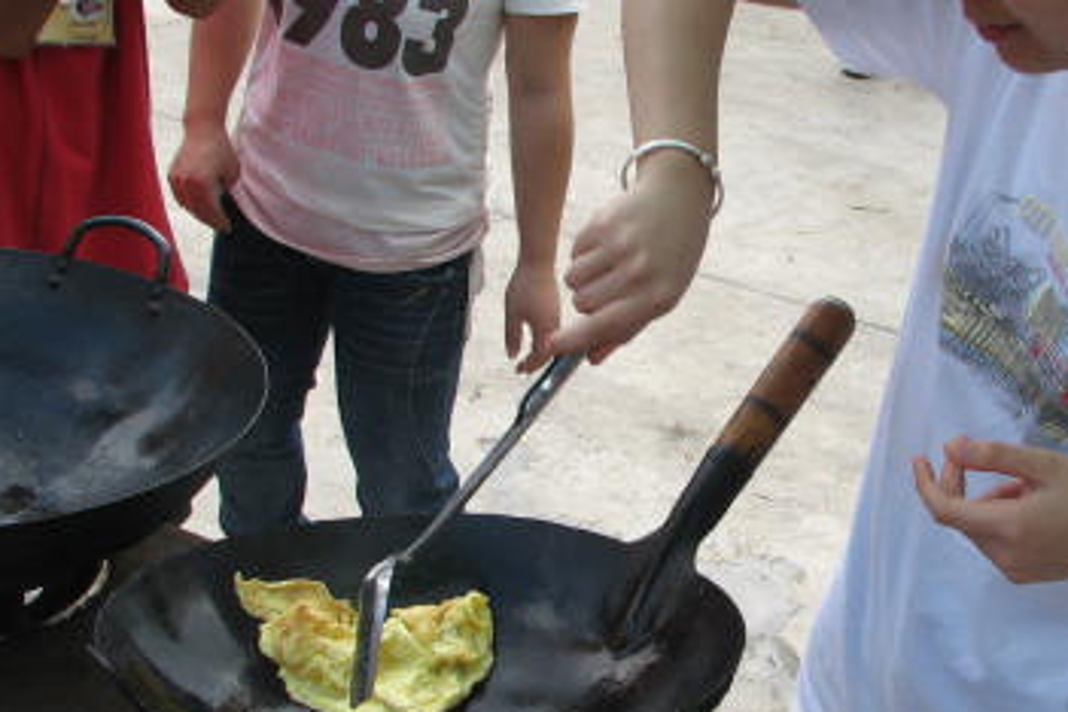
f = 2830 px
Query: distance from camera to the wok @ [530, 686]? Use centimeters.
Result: The wok @ [530, 686] appears at a camera distance of 166 centimeters.
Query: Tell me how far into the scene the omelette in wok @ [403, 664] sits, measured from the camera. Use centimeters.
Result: Along the camera's viewing axis, the omelette in wok @ [403, 664] is 164 centimeters out.
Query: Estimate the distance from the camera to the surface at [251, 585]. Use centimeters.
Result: Seen from the camera, the surface at [251, 585] lies at a depth of 166 centimeters.
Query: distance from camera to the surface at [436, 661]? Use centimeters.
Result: The camera sees the surface at [436, 661] at a depth of 164 centimeters.
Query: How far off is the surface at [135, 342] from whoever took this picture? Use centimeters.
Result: Measured from the camera, the surface at [135, 342] is 184 centimeters away.
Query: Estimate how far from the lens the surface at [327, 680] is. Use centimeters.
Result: Along the camera's viewing axis, the surface at [327, 680] is 163 centimeters out.
